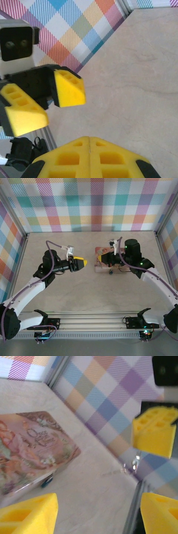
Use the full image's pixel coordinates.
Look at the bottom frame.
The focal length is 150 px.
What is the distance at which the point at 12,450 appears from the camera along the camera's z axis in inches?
12.06

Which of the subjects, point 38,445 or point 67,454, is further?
point 67,454

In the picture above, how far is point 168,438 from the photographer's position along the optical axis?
0.134 m

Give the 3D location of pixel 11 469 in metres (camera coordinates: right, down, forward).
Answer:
(-0.144, 0.046, 0.278)

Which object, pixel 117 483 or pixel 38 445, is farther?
pixel 117 483

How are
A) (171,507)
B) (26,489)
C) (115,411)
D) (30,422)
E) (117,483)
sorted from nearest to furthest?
(171,507), (26,489), (30,422), (117,483), (115,411)

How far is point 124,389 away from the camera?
687 millimetres

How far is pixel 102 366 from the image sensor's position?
2.299 ft

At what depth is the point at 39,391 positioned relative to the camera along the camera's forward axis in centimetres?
69.6

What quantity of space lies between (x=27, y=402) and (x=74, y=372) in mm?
329

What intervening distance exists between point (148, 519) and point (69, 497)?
0.366 meters

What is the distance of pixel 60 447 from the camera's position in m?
0.402

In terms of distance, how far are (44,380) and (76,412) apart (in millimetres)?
237

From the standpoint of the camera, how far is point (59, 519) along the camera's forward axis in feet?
1.184

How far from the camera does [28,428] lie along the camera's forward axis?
0.374 meters

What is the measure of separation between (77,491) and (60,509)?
3.23 inches

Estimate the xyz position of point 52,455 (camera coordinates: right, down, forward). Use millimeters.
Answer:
(-90, 26, 364)
